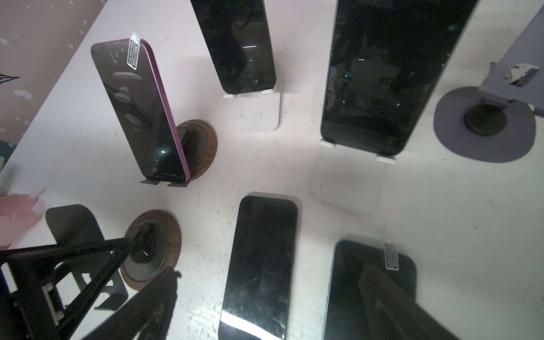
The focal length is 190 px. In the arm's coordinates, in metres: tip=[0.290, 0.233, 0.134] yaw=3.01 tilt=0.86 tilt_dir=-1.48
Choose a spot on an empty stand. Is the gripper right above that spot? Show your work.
Empty stand: pixel (150, 244)
Where the gripper would land: (300, 261)
Gap right in the image ≈ -0.190 m
Gap up in the image ≈ 0.016 m
Image right, in the arm's axes = (cos(yaw), sin(yaw)) = (cos(3.01), sin(3.01)) = (-0.991, 0.131)
Image up, in the arm's axes = (-sin(yaw), cos(yaw)) = (-0.131, -0.991)
Move = gap right × image right + gap up × image up = -0.190 × (-0.991, 0.131) + 0.016 × (-0.131, -0.991) = (0.186, -0.041) m
New position = tip + move = (0.290, 0.233) + (0.186, -0.041) = (0.476, 0.192) m
Length of the move = √(0.186² + (-0.041)²) = 0.190 m
Lined up (within 0.02 m)? 0.190 ≥ 0.02, so no
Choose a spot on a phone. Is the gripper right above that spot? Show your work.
Phone: pixel (138, 112)
Where the gripper would land: (300, 261)
Gap right in the image ≈ -0.158 m
Gap up in the image ≈ 0.141 m
Image right, in the arm's axes = (cos(yaw), sin(yaw)) = (cos(3.01), sin(3.01)) = (-0.991, 0.131)
Image up, in the arm's axes = (-sin(yaw), cos(yaw)) = (-0.131, -0.991)
Move = gap right × image right + gap up × image up = -0.158 × (-0.991, 0.131) + 0.141 × (-0.131, -0.991) = (0.138, -0.160) m
New position = tip + move = (0.290, 0.233) + (0.138, -0.160) = (0.428, 0.073) m
Length of the move = √(0.138² + (-0.160)²) = 0.211 m
Lined up (within 0.02 m)? 0.211 ≥ 0.02, so no
